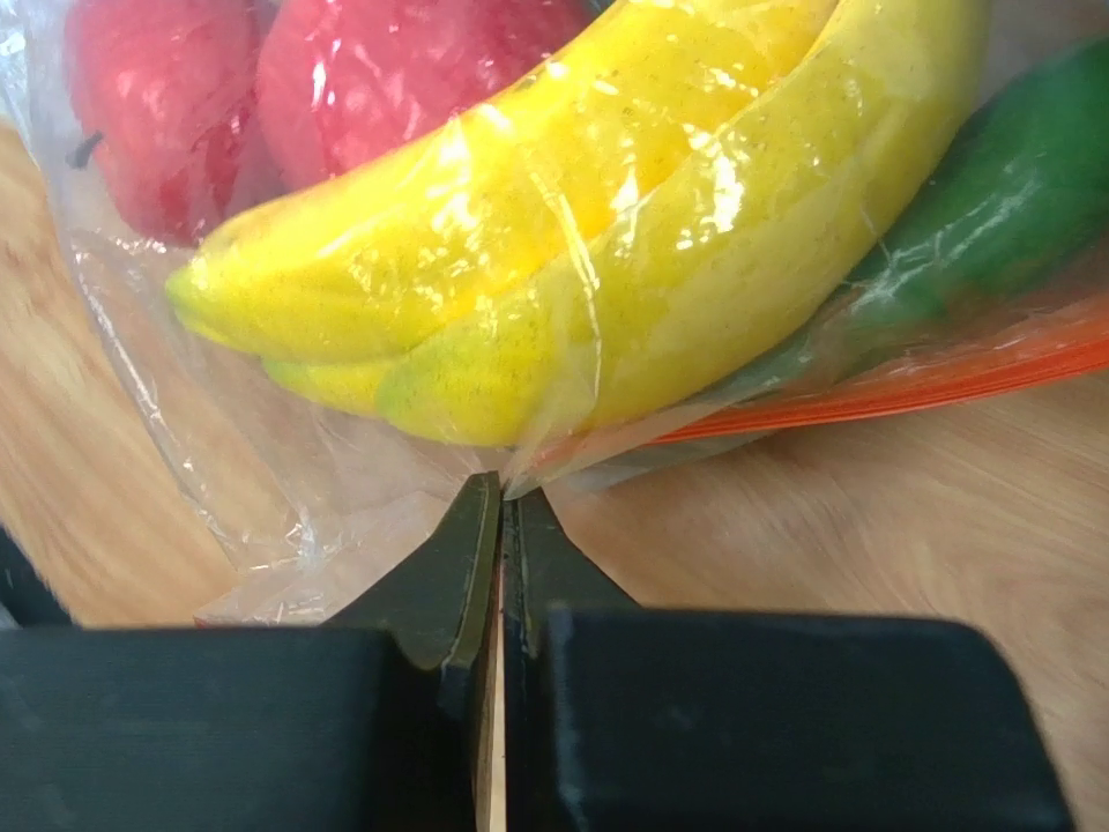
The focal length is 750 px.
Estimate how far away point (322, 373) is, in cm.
13.4
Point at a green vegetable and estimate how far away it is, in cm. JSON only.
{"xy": [1065, 151], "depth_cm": 10.6}
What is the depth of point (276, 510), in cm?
23.0
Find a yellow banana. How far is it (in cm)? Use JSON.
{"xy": [330, 279], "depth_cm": 11.6}
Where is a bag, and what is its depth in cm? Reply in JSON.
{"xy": [521, 238], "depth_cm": 10.7}
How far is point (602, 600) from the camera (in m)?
0.087
